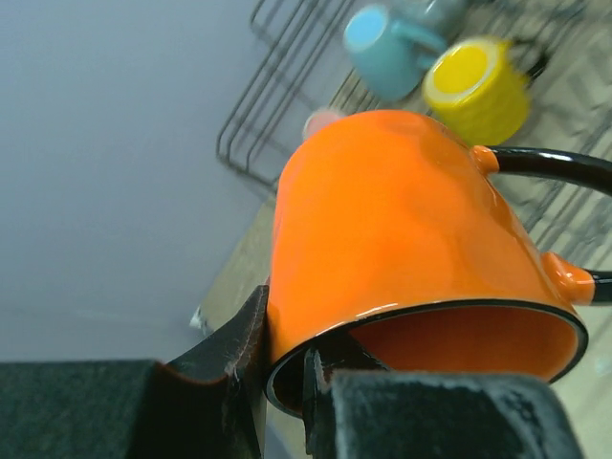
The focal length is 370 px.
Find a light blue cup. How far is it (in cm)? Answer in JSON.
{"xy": [385, 43], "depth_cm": 44.4}
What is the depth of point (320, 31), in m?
0.569
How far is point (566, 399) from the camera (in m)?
0.355
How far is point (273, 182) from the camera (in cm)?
63.4
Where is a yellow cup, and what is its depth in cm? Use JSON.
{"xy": [474, 90], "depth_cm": 35.6}
